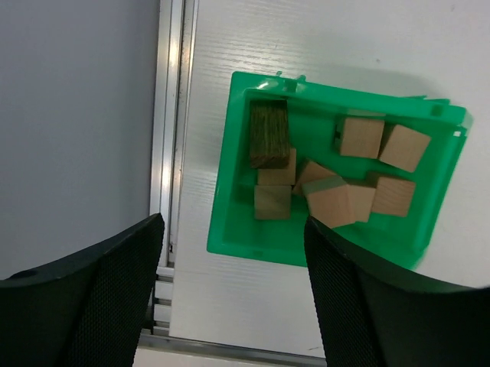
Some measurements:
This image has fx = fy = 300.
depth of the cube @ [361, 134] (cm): 22
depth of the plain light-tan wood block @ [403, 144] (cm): 22
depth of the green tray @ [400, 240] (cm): 25
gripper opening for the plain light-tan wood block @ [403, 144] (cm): 3
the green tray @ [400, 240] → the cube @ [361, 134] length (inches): 4
